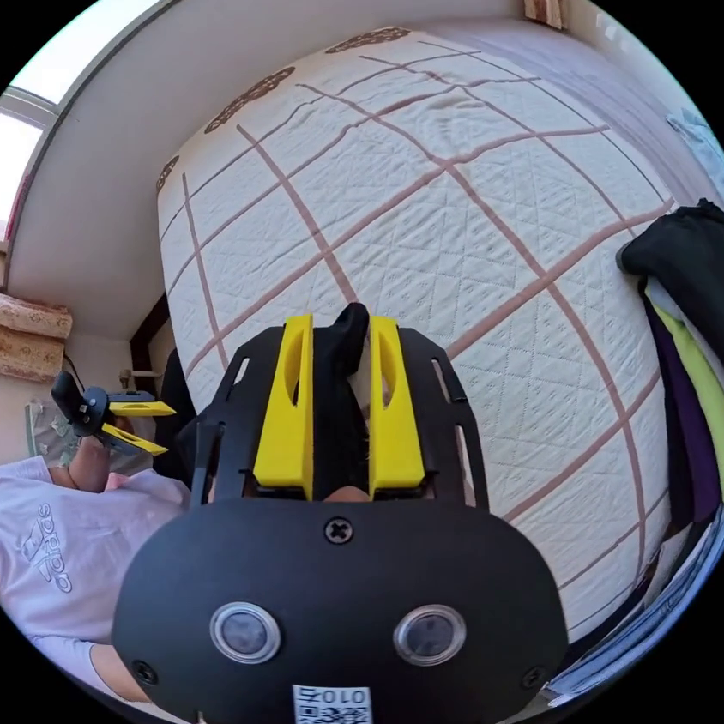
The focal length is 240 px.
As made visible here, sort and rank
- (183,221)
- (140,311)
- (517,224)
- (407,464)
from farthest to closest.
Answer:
(140,311) > (183,221) > (517,224) > (407,464)

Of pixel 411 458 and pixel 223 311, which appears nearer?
pixel 411 458

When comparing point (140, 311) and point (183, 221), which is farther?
point (140, 311)

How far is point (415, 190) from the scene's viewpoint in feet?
0.849

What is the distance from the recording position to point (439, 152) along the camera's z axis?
25.0 cm

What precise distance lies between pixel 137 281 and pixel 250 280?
134.5cm

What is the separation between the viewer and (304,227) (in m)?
0.298

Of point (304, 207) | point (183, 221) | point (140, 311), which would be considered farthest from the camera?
point (140, 311)

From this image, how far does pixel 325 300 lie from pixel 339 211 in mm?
132

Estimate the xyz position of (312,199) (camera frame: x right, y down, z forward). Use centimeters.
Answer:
(-7.0, -24.0, 30.0)

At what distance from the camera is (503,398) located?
22.2 cm

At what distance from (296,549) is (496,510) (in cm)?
26.4

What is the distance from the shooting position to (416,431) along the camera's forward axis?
74 mm

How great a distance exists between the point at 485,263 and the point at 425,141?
0.222 meters

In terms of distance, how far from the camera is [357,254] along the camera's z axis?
0.275 m

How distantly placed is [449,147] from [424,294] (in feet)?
0.782

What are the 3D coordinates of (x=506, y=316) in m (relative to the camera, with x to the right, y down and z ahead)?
(0.153, -0.046, 0.225)

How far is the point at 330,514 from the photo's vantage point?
0.049m

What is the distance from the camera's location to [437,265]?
248 mm

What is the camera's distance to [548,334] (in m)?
0.211

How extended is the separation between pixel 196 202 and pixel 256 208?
22.2cm

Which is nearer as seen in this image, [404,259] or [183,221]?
[404,259]

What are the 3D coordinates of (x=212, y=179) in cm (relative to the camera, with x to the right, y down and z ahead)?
(-33.5, -41.3, 37.7)
